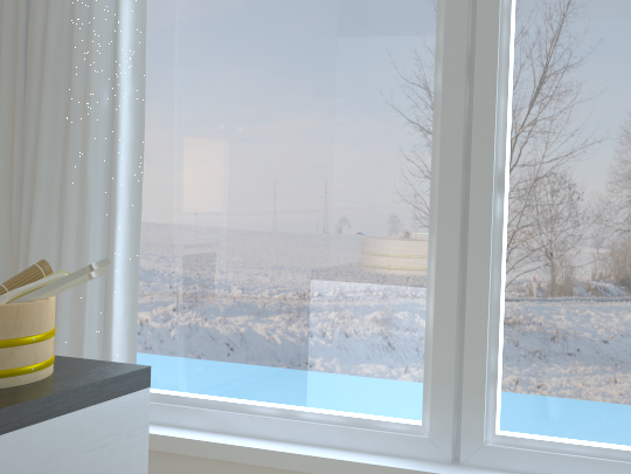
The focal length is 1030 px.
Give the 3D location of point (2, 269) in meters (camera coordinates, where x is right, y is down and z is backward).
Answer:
(-0.98, 0.10, -3.26)

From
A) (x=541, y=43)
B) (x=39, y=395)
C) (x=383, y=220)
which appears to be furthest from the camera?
(x=383, y=220)

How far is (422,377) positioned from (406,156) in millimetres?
626

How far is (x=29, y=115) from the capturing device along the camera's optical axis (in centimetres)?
317

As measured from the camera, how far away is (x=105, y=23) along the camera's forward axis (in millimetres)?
3114

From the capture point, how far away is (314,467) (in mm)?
2910

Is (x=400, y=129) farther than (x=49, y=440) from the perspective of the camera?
Yes

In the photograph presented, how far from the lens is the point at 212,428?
3.15 metres

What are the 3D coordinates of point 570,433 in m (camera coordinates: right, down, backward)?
(0.68, 0.52, -2.78)

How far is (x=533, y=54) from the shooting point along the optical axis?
9.12ft

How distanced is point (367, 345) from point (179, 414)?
646 millimetres

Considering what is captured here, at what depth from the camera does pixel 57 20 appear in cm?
315

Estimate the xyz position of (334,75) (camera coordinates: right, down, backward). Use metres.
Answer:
(0.06, -0.47, -3.00)

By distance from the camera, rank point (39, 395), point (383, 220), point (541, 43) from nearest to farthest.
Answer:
point (39, 395) < point (541, 43) < point (383, 220)

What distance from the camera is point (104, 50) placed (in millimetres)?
3116

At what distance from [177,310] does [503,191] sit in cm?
109

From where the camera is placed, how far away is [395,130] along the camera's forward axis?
2935mm

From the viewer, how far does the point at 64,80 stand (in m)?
3.14

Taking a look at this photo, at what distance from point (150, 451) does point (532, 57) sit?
162 cm

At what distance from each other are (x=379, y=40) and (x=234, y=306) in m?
0.91

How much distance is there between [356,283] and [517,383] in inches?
20.9

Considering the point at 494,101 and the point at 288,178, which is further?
the point at 288,178
